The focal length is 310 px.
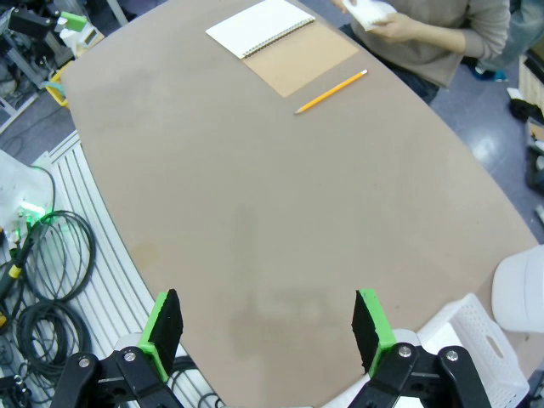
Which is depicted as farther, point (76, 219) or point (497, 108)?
point (497, 108)

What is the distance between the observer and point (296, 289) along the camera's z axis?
1.443ft

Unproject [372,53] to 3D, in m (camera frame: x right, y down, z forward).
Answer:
(0.278, -0.434, 0.748)

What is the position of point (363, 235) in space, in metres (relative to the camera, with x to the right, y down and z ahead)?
(0.139, 0.038, 0.456)

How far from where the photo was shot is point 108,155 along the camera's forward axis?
1.747 feet

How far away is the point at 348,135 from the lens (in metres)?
0.509

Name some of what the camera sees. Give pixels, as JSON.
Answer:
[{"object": "paper", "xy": [371, 9]}]

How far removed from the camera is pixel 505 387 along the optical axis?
0.334m

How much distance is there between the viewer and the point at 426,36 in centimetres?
55.8

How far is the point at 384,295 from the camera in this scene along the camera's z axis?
0.427 meters

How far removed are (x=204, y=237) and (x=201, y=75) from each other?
0.333m

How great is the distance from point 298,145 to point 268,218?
13.6 centimetres

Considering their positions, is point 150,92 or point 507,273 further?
point 150,92

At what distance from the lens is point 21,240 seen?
0.596 m

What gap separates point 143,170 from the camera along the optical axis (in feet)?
1.691

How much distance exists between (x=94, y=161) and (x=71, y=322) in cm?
36.4

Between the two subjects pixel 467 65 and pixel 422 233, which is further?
pixel 467 65

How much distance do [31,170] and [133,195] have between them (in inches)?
15.80
